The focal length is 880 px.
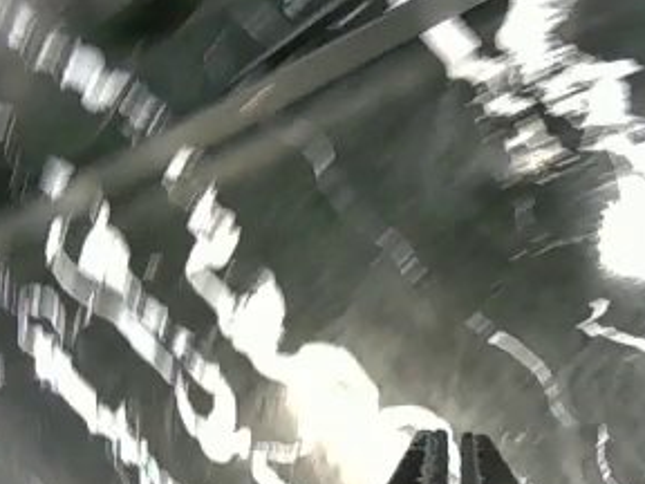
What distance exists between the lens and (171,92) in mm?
325

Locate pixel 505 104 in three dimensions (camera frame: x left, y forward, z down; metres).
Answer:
(-0.061, 0.294, -0.046)

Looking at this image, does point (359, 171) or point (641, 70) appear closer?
point (641, 70)

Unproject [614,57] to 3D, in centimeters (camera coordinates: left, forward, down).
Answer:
(-9.5, 28.3, -6.1)

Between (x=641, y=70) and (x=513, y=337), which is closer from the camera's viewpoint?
(x=641, y=70)

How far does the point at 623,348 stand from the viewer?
0.291 meters

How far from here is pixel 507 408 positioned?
0.304 m

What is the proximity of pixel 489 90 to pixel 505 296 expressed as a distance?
0.070 m

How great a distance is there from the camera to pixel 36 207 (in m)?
0.344

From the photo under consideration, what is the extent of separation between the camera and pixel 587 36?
0.934 ft

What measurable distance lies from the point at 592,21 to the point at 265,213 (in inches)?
5.08

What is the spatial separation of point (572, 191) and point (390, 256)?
0.219 ft

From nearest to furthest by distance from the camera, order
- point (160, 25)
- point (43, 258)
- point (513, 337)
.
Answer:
point (513, 337) → point (160, 25) → point (43, 258)

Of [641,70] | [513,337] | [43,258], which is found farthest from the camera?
[43,258]

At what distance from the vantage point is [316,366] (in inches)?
12.67

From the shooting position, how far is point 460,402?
309 mm

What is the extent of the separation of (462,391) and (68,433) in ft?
0.509

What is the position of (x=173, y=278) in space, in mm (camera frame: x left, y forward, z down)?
(53, 333, 14)

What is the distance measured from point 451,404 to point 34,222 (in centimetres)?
16.7

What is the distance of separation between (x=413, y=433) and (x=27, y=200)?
0.541ft

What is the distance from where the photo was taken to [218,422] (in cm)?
33.5

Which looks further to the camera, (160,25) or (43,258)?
(43,258)

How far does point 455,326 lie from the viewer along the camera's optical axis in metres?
0.307
